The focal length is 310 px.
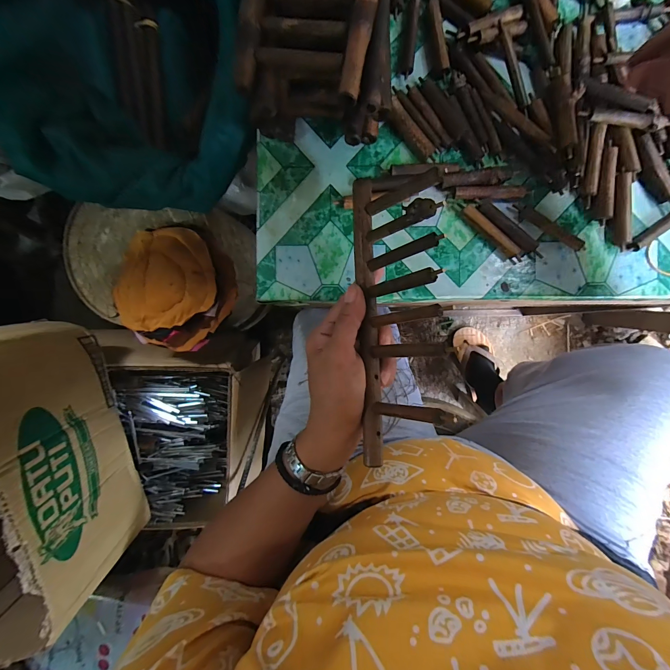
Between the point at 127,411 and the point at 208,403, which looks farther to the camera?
the point at 208,403

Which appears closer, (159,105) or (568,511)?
(568,511)

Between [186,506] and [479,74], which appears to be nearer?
[479,74]

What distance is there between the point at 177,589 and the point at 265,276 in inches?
11.21

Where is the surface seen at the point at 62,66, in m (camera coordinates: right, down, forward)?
(-0.300, -0.295, 0.341)

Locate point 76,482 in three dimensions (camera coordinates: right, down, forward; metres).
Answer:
(-0.337, 0.192, 0.403)

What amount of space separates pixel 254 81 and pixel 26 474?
0.447 m

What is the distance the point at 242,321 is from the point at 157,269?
0.270m

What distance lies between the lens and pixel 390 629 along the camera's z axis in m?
0.170

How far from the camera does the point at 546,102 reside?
28.4 cm

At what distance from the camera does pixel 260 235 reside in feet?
1.019

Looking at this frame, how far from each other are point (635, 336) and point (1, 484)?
4.117 feet

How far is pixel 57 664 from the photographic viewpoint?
1.577 feet

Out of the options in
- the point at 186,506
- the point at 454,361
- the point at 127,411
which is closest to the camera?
the point at 127,411

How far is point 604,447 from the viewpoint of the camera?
14.34 inches

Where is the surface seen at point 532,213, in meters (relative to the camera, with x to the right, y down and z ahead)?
(0.185, -0.114, 0.291)

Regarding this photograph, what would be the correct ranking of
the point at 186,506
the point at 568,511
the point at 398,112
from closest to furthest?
1. the point at 398,112
2. the point at 568,511
3. the point at 186,506

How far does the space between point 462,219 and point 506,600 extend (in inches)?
11.55

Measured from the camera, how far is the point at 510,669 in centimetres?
16.2

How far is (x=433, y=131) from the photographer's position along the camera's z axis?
0.290m

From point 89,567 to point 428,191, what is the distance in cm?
62.1

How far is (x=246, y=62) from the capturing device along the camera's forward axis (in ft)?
0.711

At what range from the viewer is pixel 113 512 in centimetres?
46.0
